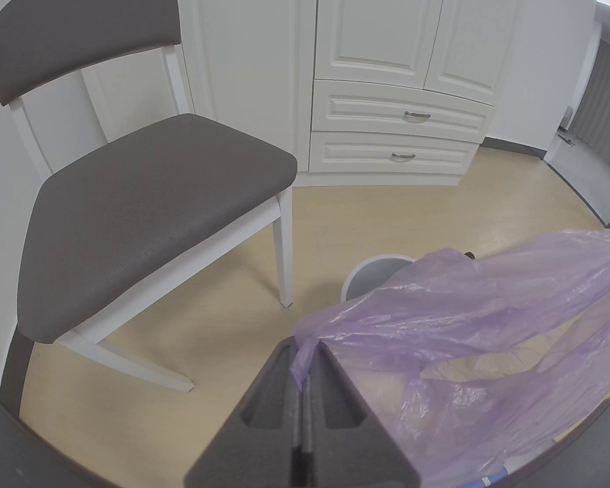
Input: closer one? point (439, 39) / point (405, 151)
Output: point (439, 39)
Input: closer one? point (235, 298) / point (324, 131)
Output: point (235, 298)
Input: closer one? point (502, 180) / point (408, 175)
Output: point (408, 175)
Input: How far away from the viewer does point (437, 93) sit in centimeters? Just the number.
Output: 64.6
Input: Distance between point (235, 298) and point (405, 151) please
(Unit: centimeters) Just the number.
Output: 84.6
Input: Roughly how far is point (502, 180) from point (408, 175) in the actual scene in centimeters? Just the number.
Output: 82.5
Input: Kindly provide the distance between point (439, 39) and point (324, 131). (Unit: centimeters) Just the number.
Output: 52.1
